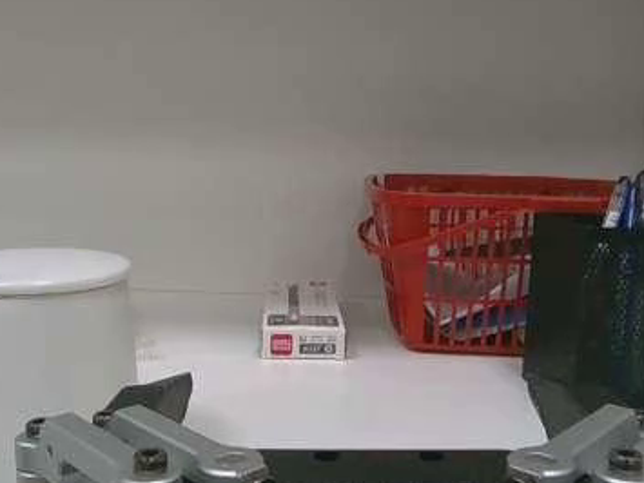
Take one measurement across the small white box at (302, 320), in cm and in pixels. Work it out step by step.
Physical span: about 5.7 cm
Edge pixels: (262, 320), (343, 320)
Apparent span = 343 - 262 = 81 px
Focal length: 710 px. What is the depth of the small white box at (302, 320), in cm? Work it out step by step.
Distance from the camera = focal length * physical span / apparent span = 710 * 5.7 / 81 = 50.0 cm
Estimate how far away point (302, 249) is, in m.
0.664
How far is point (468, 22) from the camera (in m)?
0.630
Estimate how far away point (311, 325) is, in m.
0.491
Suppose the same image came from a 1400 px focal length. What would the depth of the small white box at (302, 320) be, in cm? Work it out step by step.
Distance from the camera = focal length * physical span / apparent span = 1400 * 5.7 / 81 = 98.5 cm
